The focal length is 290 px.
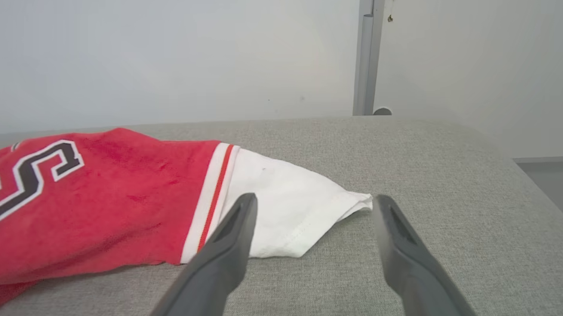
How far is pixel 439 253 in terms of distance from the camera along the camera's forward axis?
20.0 centimetres

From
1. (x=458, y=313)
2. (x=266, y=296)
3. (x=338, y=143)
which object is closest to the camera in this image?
(x=458, y=313)

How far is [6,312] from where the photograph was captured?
0.206 metres

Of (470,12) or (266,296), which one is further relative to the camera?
(470,12)

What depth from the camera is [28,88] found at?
0.537 meters

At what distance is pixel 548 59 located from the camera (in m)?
0.544

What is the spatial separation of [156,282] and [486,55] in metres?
0.661

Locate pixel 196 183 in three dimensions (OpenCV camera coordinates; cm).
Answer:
(-5.9, 1.8, 21.4)

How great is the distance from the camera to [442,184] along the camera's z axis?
0.841ft

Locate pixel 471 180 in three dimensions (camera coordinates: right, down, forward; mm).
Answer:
(176, 21, 260)

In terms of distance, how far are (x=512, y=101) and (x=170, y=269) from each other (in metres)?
0.728

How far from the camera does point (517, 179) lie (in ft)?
0.861

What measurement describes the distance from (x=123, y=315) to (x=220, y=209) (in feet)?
0.285

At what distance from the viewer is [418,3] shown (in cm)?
49.7

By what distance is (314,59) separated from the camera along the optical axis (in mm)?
504

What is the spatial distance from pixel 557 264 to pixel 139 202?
293 mm

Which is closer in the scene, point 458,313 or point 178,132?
point 458,313

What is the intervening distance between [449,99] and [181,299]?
674mm

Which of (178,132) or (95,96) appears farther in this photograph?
(95,96)

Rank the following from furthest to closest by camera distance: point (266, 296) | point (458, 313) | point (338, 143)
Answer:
point (338, 143) > point (266, 296) > point (458, 313)

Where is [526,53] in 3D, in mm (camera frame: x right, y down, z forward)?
(494, -210, 539)

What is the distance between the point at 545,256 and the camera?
195mm

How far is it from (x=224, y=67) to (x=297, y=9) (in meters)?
0.155
